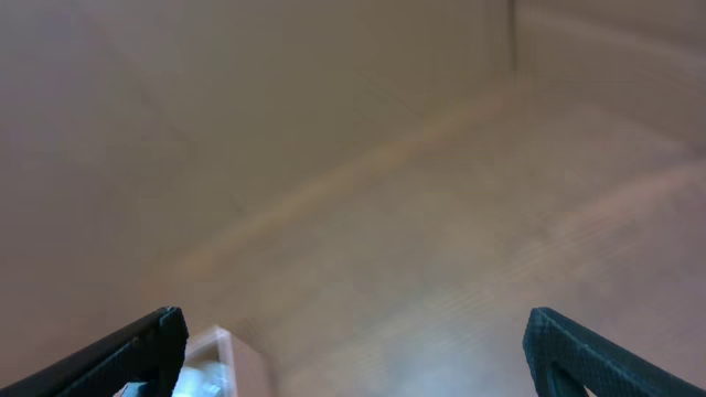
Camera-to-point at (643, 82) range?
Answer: roughly 0.53 meters
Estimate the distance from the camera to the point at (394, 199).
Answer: roughly 0.64 meters
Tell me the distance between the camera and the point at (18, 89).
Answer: roughly 0.49 meters
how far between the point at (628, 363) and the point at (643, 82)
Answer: roughly 0.64 meters
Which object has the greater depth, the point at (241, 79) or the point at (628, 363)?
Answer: the point at (241, 79)
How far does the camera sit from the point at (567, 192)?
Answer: roughly 0.53 meters
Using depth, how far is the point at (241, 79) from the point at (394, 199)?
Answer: roughly 0.33 meters
